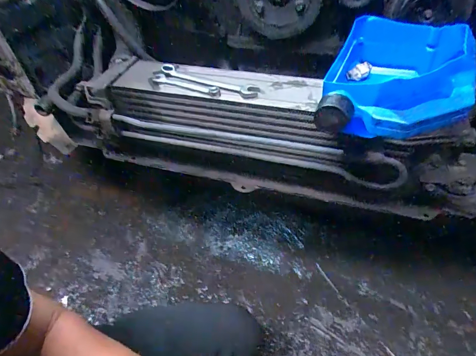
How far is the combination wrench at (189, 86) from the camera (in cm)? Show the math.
Edge pixels: (149, 79), (220, 90)
Real size across the view ≈ 11.5 cm
Apparent size = √((220 − 149)² + (90 − 79)²) = 72 px
Focal length ≈ 320 px
Depth = focal length × real size / apparent size = 320 × 11.5 / 72 = 51.1 cm
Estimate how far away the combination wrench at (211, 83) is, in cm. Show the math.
Edge pixels: (161, 68), (257, 95)
Real size across the view ≈ 16.2 cm
Apparent size = √((257 − 161)² + (95 − 68)²) = 100 px
Depth = focal length × real size / apparent size = 320 × 16.2 / 100 = 51.8 cm
